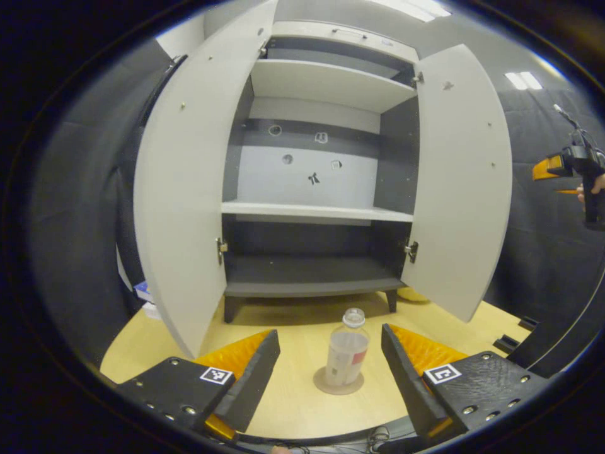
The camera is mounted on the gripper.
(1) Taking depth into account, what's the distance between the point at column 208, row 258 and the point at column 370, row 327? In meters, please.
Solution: The point at column 208, row 258 and the point at column 370, row 327 are 0.461 meters apart.
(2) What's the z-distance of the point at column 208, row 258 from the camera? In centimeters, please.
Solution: Looking through the camera, the point at column 208, row 258 is about 33.7 centimeters away.
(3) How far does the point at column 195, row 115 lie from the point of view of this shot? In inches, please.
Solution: The camera is separated from the point at column 195, row 115 by 7.9 inches.
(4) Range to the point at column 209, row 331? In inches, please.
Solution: The camera sees the point at column 209, row 331 at a depth of 16.3 inches.
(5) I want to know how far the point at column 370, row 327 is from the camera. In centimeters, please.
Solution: Relative to the camera, the point at column 370, row 327 sits at a depth of 47.8 centimeters.
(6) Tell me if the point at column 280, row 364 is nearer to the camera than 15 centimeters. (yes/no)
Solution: No.
